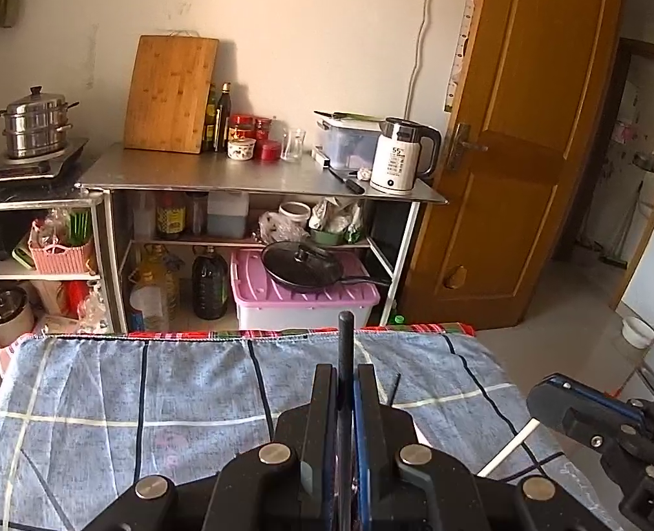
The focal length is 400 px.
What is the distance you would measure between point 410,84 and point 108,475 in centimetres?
168.1

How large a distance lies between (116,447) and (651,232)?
3062mm

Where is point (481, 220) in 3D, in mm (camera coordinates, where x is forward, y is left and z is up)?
(1565, -640, 189)

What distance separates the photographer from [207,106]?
1.366 metres

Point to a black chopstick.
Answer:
(346, 344)

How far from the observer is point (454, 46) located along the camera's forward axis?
4.938ft

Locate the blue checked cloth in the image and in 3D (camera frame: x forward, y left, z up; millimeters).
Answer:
(126,402), at (446, 260, -175)

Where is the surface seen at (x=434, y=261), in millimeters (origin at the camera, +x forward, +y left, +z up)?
(1613, -446, 15)

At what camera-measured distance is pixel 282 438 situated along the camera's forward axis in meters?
0.090

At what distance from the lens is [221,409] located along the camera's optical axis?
0.470m

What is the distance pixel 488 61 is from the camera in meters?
1.208

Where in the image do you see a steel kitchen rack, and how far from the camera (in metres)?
(262, 176), 1.258 metres

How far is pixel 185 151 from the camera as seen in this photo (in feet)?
4.526

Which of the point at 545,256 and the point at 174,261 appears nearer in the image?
the point at 174,261

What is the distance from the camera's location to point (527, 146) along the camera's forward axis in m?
1.432

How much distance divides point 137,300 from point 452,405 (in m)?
1.258

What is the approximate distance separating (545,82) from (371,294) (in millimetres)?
1114

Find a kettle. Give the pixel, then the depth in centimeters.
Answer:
(401, 157), 122.3 centimeters

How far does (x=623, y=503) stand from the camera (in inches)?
3.46

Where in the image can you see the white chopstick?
(511,447)

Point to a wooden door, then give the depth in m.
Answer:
[514, 112], 1.338 m

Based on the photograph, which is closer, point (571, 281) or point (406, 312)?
point (406, 312)

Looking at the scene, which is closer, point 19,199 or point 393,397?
point 393,397
